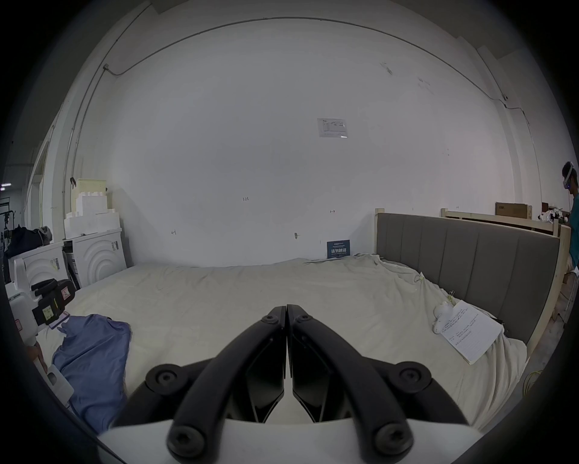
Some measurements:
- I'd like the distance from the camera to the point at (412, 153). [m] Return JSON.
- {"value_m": 1.154}
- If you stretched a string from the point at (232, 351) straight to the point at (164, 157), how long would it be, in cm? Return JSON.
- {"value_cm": 162.5}
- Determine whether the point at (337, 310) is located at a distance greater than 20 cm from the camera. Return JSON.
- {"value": true}
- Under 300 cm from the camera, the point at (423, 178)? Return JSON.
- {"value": true}
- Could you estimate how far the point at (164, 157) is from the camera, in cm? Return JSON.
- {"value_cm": 110.5}
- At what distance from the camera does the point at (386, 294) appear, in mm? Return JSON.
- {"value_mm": 584}
